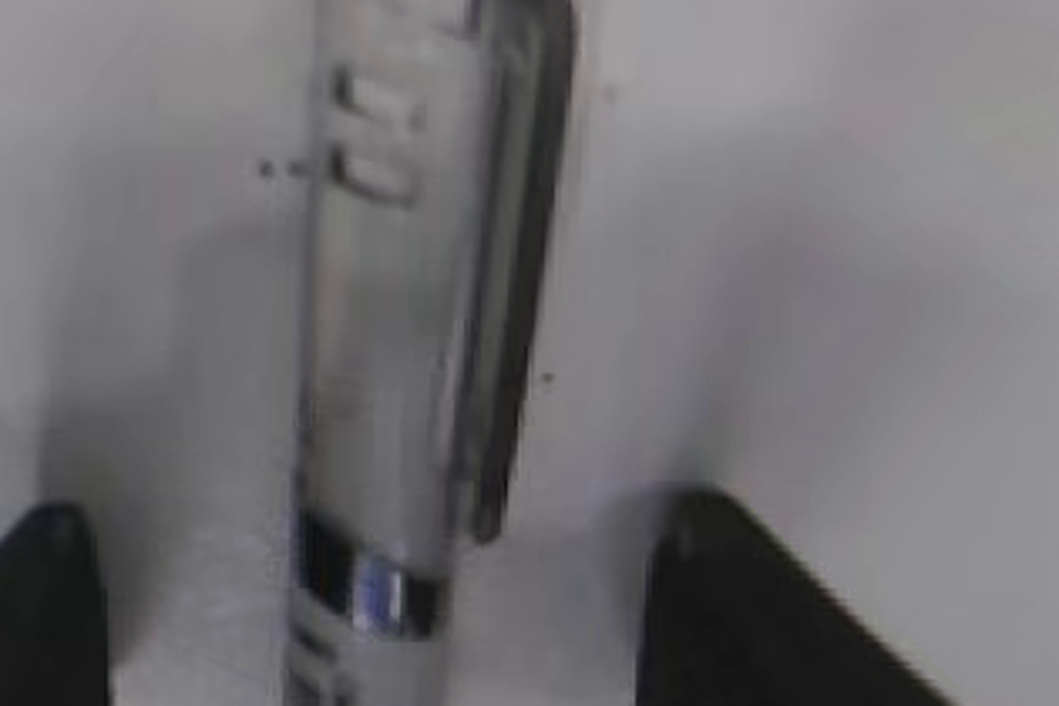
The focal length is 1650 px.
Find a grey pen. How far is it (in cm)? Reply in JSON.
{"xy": [445, 55], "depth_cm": 9.4}
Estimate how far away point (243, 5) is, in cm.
10.2
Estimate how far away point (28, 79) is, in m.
0.10
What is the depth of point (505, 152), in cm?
9.8
